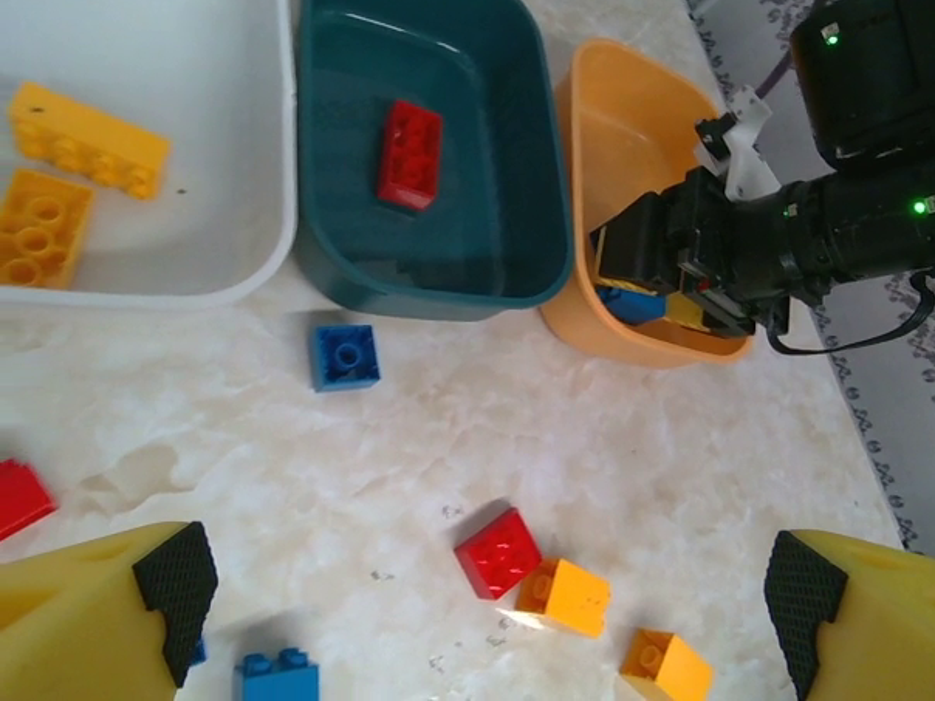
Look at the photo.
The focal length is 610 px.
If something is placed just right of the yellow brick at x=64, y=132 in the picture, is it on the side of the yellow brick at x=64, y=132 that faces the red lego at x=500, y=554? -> yes
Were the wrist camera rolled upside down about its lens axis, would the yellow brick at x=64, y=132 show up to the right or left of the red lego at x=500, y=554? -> right
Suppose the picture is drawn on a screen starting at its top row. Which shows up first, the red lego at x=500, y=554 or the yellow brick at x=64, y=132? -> the yellow brick
